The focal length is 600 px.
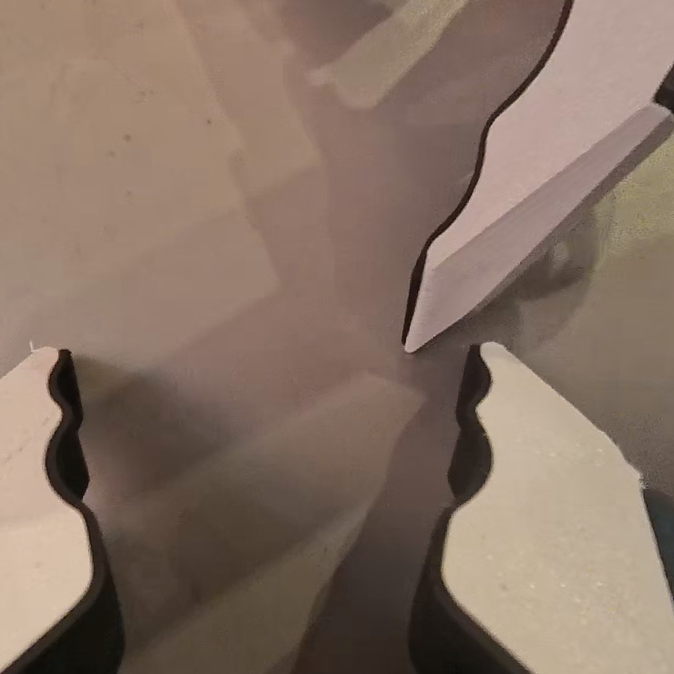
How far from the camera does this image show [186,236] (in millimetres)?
147

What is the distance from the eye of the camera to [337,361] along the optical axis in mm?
143

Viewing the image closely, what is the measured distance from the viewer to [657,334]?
0.153 metres

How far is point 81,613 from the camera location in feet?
0.207

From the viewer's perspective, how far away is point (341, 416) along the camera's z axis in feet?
0.460

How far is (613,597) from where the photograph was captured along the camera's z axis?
7.2 centimetres

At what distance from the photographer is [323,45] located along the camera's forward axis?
0.163m

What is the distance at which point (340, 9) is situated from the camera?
0.546 feet

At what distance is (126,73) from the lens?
15.6cm
